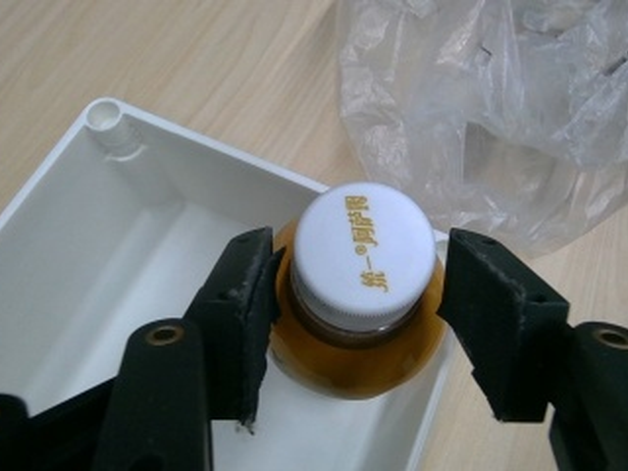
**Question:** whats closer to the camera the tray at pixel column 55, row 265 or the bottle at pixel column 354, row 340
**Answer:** The bottle

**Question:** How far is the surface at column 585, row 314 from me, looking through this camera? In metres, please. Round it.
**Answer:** Roughly 0.25 metres

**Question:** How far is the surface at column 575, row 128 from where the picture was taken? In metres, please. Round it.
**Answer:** Roughly 0.19 metres

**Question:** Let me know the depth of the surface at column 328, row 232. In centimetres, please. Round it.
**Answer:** Roughly 7 centimetres

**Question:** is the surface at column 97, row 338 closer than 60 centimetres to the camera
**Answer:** Yes

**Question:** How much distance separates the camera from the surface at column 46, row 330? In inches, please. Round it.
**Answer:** Roughly 9 inches

